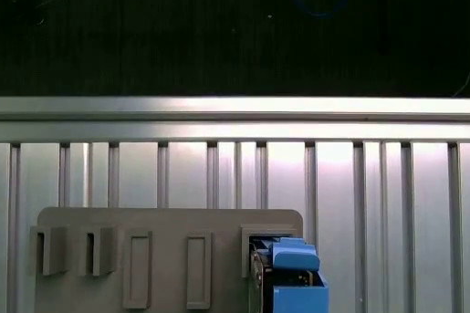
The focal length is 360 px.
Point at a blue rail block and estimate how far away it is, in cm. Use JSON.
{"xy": [291, 254], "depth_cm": 13.0}
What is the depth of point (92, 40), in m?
1.100
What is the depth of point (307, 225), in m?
0.292
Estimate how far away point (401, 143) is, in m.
0.300
